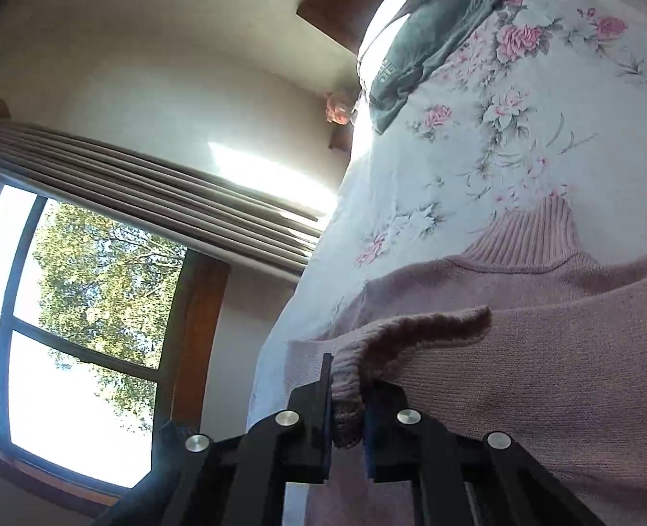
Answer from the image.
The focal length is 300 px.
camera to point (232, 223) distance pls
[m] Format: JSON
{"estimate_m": 1.204}
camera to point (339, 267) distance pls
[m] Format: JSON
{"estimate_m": 0.689}
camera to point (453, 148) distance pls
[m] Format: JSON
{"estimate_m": 0.560}
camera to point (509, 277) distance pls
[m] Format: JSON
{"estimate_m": 0.228}
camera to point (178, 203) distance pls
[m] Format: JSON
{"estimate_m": 1.104}
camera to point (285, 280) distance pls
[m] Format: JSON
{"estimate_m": 1.276}
